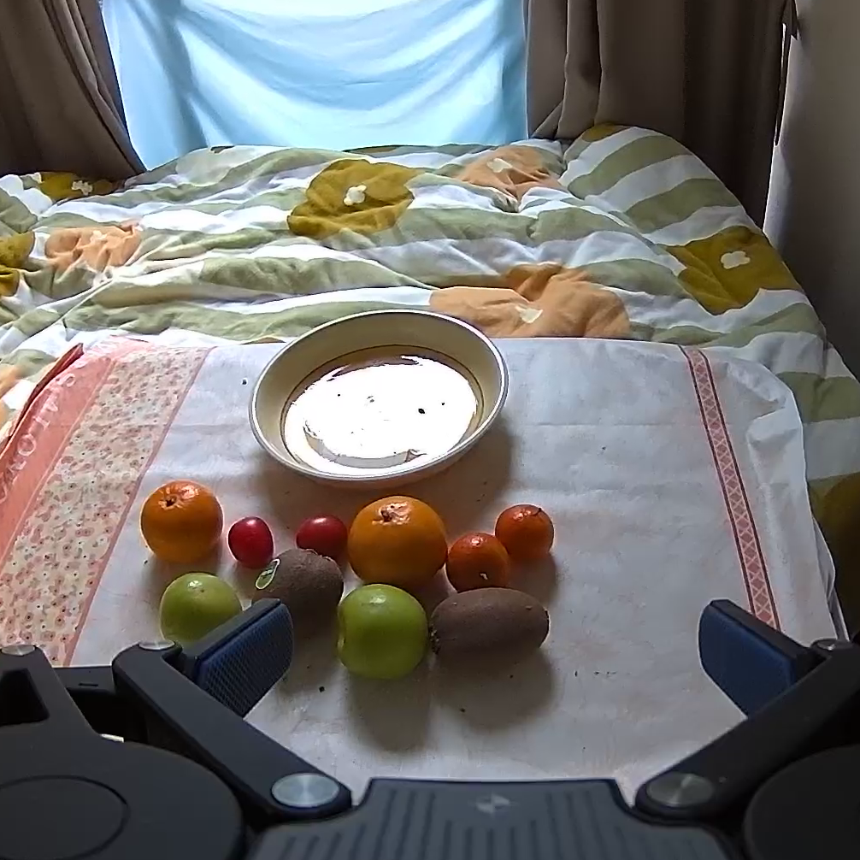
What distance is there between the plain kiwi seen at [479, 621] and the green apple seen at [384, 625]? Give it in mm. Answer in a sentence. That's roughly 52 millimetres.
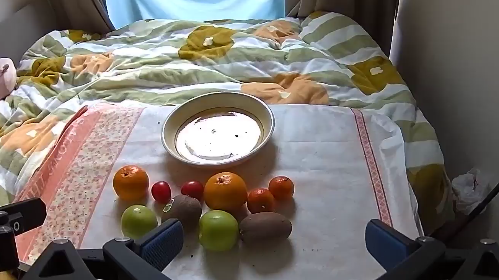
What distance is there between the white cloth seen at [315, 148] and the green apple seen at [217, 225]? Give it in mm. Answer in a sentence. That's roughly 235 millimetres.
